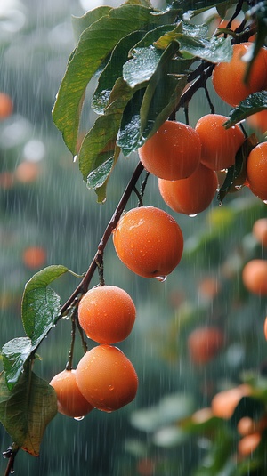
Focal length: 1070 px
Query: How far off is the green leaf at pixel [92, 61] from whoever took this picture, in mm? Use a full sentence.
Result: The green leaf at pixel [92, 61] has a depth from the camera of 896 mm.
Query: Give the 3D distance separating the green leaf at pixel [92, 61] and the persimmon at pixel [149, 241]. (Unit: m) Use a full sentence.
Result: The distance of the green leaf at pixel [92, 61] from the persimmon at pixel [149, 241] is about 0.161 m.
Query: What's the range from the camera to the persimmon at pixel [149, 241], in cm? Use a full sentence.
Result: Looking through the camera, the persimmon at pixel [149, 241] is about 92.2 cm away.
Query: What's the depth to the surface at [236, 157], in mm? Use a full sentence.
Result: Measured from the camera, the surface at [236, 157] is 944 mm away.
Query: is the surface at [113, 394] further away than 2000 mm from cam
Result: No
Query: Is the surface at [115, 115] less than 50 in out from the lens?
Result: Yes
